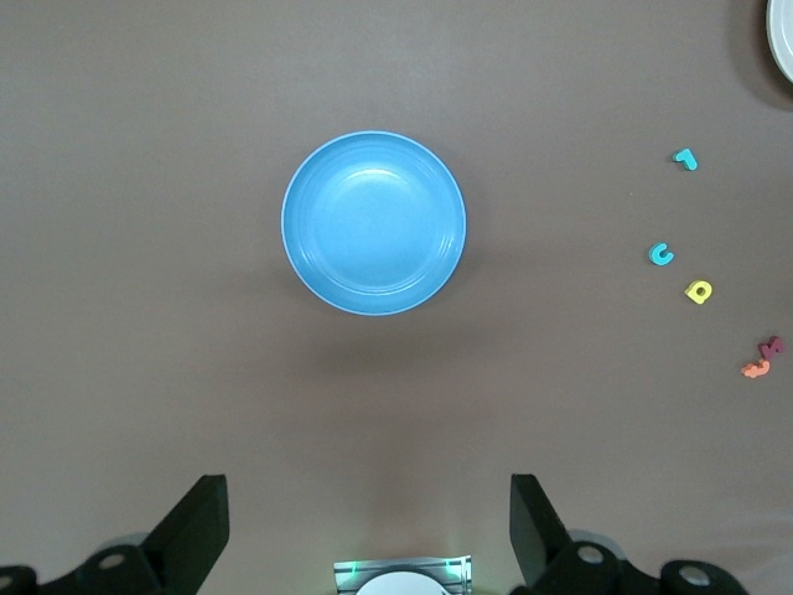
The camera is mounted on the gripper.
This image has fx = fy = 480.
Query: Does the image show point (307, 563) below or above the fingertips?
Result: below
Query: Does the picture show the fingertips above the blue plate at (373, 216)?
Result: no
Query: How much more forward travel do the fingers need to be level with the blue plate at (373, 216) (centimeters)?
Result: 37.5
